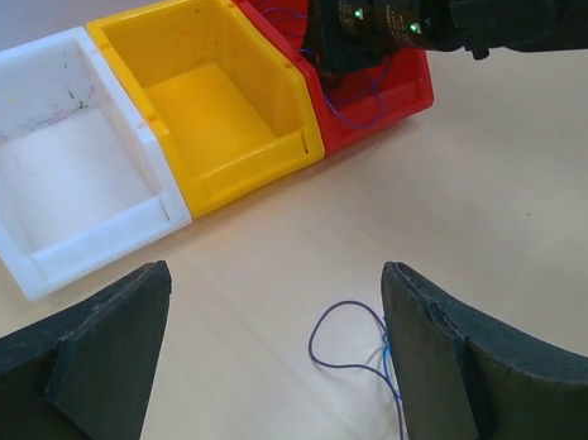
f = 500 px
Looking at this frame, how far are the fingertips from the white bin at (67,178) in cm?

31.6 cm

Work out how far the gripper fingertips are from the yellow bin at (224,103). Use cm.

34.1 cm

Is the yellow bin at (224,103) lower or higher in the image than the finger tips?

higher

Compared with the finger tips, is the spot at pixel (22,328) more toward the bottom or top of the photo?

bottom

